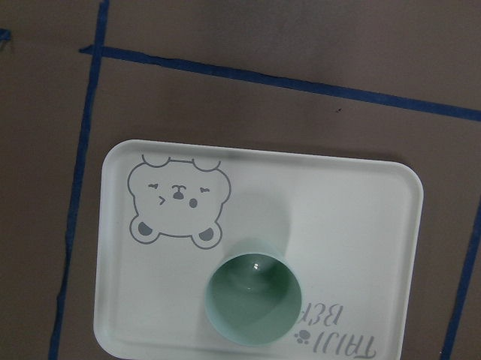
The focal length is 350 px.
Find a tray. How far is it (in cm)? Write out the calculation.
Pixel: (340, 217)
Opposite edges: (98, 246), (411, 273)
Apparent size = √((411 - 98)² + (273 - 246)²) = 314 px
Real size ≈ 31.2 cm
Depth = focal length · real size / apparent size = 350 · 31.2 / 314 = 34.8 cm
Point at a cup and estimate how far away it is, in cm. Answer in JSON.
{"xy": [252, 290], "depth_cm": 34.6}
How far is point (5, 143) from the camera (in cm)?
34.8
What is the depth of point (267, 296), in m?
0.331
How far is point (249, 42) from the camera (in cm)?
33.4
